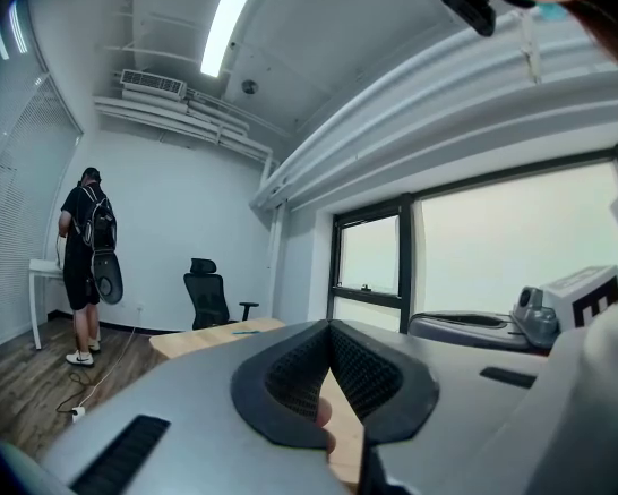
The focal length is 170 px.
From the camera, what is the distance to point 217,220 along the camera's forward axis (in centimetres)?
226.7

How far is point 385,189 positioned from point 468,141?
0.70 m

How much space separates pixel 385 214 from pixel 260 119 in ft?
6.92

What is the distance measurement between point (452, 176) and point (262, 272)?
255.6 cm

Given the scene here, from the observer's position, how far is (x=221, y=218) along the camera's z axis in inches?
90.31

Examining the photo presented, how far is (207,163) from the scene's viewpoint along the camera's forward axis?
218.3 centimetres

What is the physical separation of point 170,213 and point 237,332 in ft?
6.51

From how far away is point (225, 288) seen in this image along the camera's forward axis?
89.88 inches

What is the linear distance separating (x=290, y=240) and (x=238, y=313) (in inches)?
51.36

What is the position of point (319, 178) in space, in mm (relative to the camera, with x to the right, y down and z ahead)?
(104, -714, 1676)

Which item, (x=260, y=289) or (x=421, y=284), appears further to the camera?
(x=260, y=289)

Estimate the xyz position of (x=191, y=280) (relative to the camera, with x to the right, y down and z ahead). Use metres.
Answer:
(-1.240, 0.353, 1.632)

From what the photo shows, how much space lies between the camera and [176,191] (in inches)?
76.84

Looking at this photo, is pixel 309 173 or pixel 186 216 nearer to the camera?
pixel 309 173

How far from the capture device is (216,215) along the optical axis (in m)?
2.26

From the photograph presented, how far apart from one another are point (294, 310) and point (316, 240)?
884 mm

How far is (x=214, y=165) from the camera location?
88.03 inches

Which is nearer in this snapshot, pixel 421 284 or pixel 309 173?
pixel 421 284

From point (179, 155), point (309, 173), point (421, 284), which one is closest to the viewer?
point (421, 284)

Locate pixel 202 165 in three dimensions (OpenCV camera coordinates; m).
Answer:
(-1.571, -1.157, 2.136)

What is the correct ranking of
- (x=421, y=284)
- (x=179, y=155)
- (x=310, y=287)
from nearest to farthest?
(x=421, y=284)
(x=310, y=287)
(x=179, y=155)

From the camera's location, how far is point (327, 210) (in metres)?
1.87

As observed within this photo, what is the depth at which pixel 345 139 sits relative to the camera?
3.495ft
